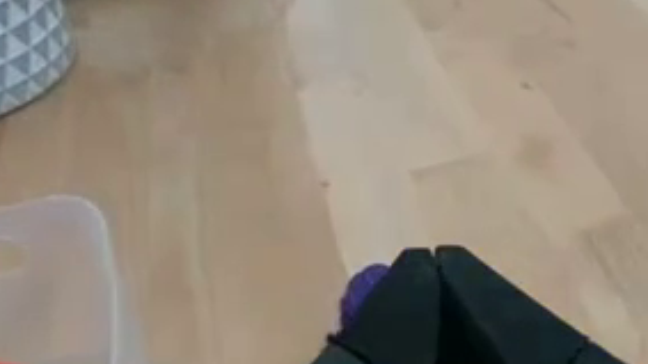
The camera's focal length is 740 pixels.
Find which of the surface at 546,257 and the surface at 454,136 lies farther from the camera.
surface at 454,136

Give the depth of the surface at 445,88 relative to the camera. Report lengths in cm.
44.4

Could you estimate how far the surface at 138,113 is from the camera, in cm?
47.2

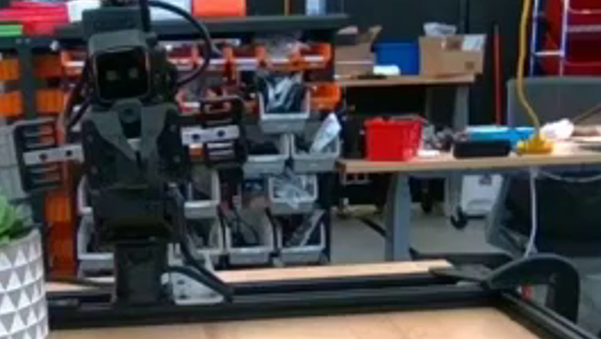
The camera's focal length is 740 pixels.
Find which of the surface at 44,126 and the surface at 549,189 lies farther from the camera.
surface at 549,189

Give the depth of the surface at 146,83 relative to the camera. Report lengths in cm.
58.7

Could you estimate how far the surface at 501,130 is from the camera, in cm?
274.8

